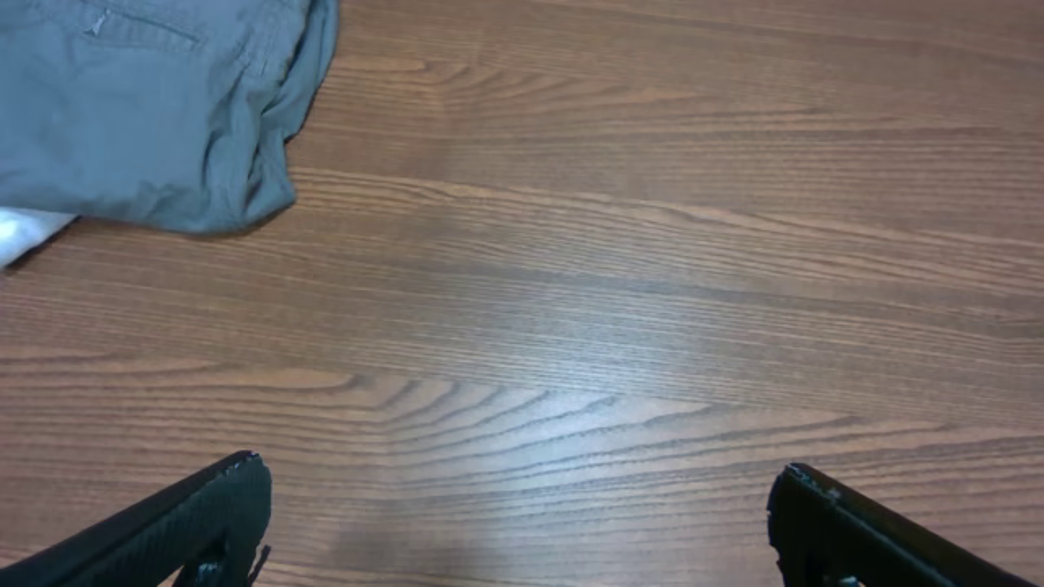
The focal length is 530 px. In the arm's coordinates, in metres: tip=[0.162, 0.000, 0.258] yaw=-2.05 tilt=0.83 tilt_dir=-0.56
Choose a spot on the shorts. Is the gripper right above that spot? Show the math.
Shorts: pixel (157, 88)
Going straight down, the gripper lands at: (480, 496)
Offset right in the image ≈ -0.238 m
Offset up in the image ≈ 0.261 m
Image right, in the arm's axes = (cos(yaw), sin(yaw)) = (cos(-2.05), sin(-2.05)) = (-0.461, -0.887)
Image up, in the arm's axes = (-sin(yaw), cos(yaw)) = (0.887, -0.461)
Move = offset right × image right + offset up × image up = -0.238 × (-0.461, -0.887) + 0.261 × (0.887, -0.461) = (0.341, 0.091) m
Goal = tip + move = (0.162, 0.000) + (0.341, 0.091) = (0.503, 0.091) m
Distance to move = √(0.341² + 0.091²) = 0.353 m
Lined up (within 0.02 m)? 0.353 ≥ 0.02, so no
